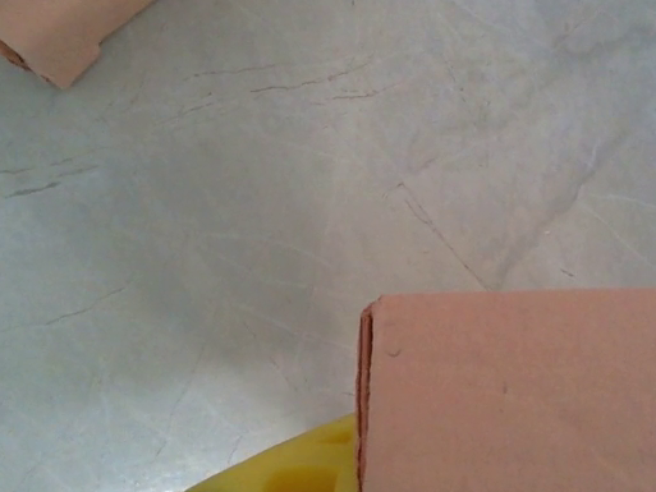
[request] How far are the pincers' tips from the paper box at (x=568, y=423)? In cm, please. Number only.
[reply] 4.6
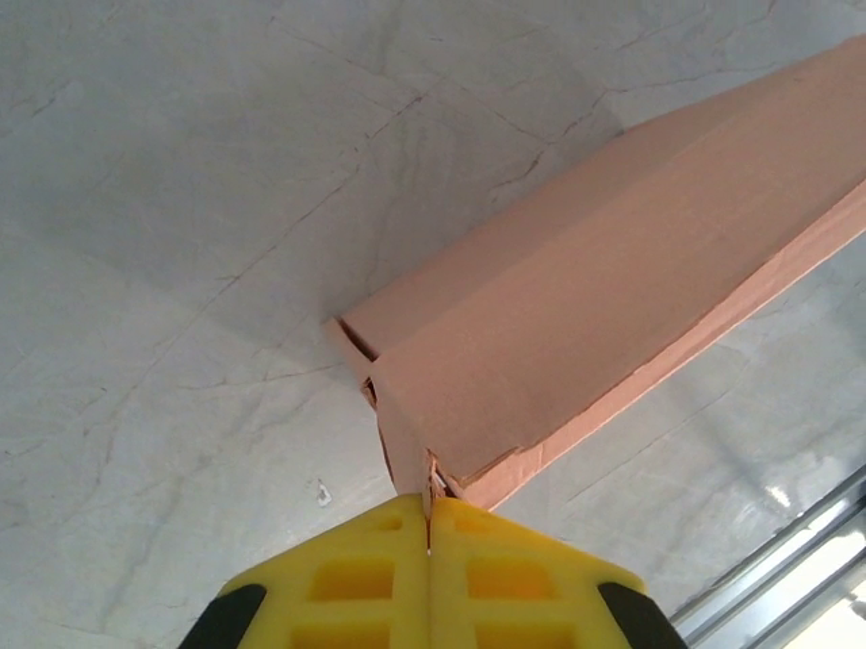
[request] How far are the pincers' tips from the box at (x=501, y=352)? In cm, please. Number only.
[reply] 3.4
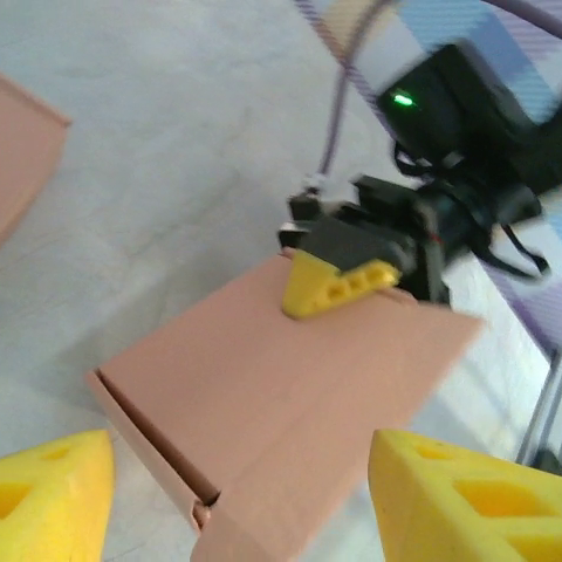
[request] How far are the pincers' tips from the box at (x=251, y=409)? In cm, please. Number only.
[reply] 12.2
